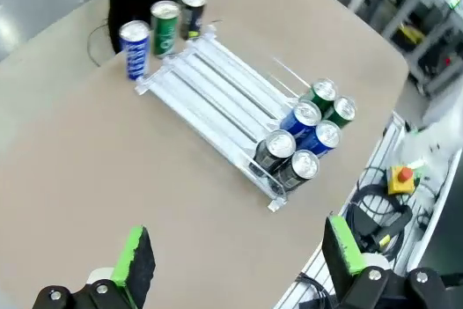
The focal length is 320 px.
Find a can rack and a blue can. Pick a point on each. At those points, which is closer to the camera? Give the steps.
Can rack: at (223, 97), depth ≈ 68.3 cm
Blue can: at (324, 138), depth ≈ 53.1 cm
Compare the depths: 53.1 < 68.3
Closer to the camera: blue can
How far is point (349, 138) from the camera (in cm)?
71.7
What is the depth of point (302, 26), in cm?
83.9
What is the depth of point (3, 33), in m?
1.65
